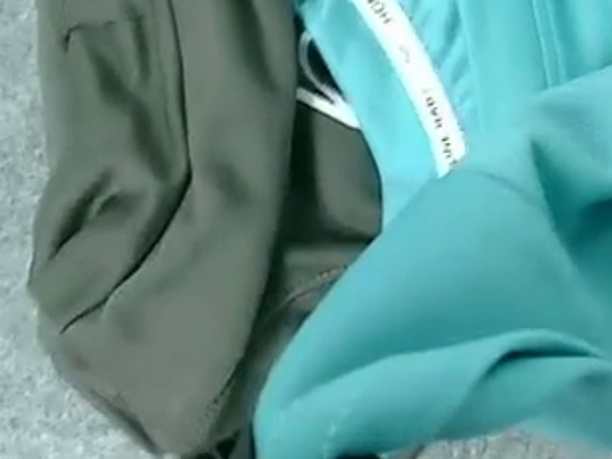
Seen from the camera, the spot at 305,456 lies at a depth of 11.9 centimetres.
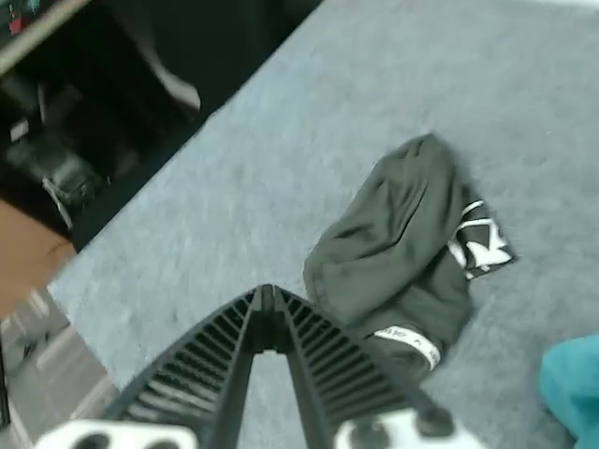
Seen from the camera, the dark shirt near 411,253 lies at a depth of 32.0 centimetres.
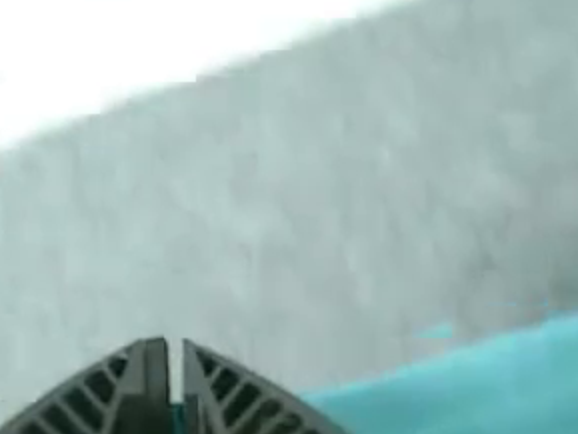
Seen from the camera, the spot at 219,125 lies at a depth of 48.9 centimetres.
